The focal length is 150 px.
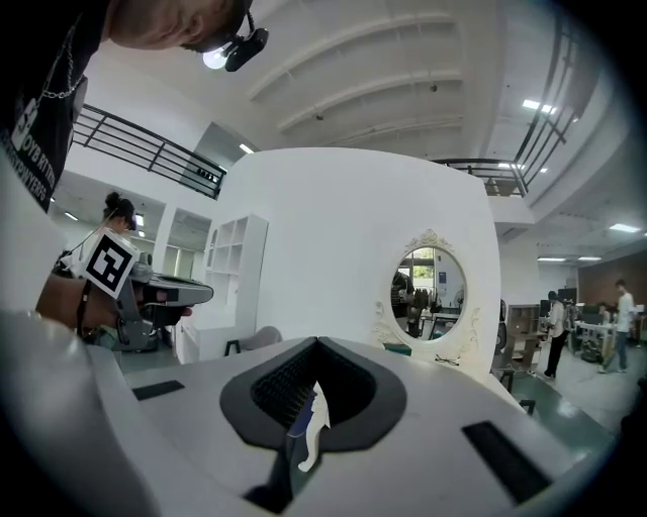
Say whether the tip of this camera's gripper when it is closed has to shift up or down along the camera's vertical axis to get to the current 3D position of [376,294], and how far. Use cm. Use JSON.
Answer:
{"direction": "down", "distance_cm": 16.2}

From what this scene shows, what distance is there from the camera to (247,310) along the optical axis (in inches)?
56.23

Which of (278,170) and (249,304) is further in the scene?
(278,170)

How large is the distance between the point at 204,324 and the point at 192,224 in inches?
124.74

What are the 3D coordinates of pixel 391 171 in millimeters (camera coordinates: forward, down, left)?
(1044, -722, -579)

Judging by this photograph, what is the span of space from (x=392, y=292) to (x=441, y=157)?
5.675 meters

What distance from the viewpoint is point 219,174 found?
311.6 centimetres

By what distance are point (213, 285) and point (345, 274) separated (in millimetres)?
1657

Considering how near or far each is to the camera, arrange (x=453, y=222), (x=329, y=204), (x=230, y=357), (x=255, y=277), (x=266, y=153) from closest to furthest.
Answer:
1. (x=230, y=357)
2. (x=453, y=222)
3. (x=329, y=204)
4. (x=255, y=277)
5. (x=266, y=153)

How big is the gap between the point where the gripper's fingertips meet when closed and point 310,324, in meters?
1.158

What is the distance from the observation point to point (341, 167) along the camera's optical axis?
129.8cm

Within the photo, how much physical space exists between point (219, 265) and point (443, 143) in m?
6.464

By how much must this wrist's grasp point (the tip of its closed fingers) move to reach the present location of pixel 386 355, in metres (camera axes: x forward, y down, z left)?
(-0.031, 0.001, -0.046)

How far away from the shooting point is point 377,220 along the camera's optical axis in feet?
3.404

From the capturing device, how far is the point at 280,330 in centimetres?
131.9

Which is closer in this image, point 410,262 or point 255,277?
point 410,262

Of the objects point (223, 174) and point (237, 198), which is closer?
point (237, 198)

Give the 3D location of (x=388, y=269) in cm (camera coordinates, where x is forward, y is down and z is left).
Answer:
(91.3, 4.7, -44.0)

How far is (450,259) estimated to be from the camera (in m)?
0.766

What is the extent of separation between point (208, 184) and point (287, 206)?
303.3 centimetres

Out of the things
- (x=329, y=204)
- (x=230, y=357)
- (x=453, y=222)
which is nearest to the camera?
(x=230, y=357)

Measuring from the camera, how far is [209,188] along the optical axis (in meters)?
2.897

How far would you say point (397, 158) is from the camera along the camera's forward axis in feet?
3.402

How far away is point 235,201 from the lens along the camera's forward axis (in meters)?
2.279

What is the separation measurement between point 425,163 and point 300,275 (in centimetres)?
137.1

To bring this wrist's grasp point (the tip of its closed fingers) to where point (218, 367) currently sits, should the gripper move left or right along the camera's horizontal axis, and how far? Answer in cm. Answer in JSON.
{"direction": "left", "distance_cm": 4.4}

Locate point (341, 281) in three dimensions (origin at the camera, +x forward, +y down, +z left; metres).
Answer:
(1.104, 0.143, -0.163)
